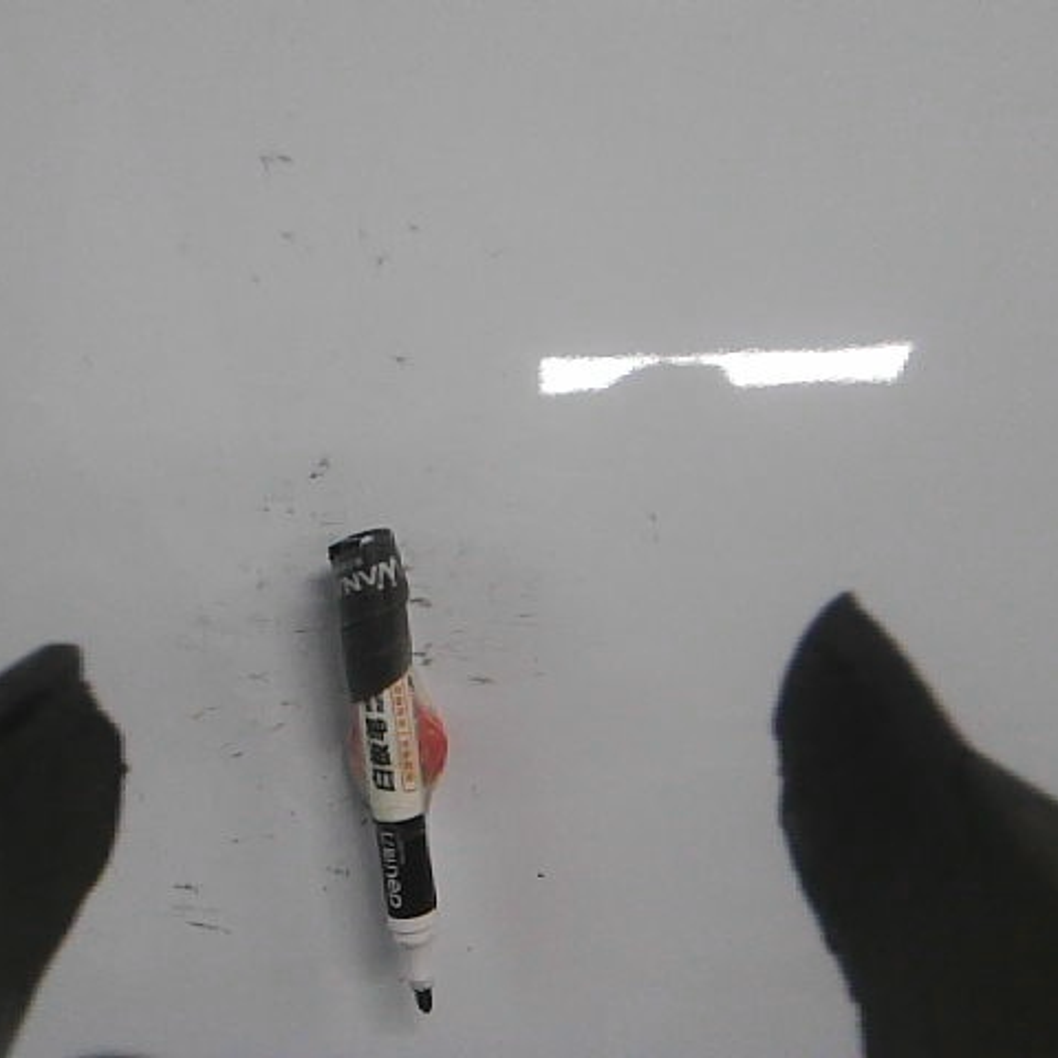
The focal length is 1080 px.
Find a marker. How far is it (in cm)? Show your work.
Location: (369, 571)
Edge pixels: (365, 775), (421, 767)
Size in pixels = √((421 - 365)² + (775 - 767)²) = 57 px
Actual size ≈ 1.7 cm
Distance = focal length × actual size / size in pixels = 1080 × 1.7 / 57 = 32.2 cm
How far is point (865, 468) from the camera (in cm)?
33.2
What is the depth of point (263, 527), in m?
0.336
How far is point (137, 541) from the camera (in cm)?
33.6
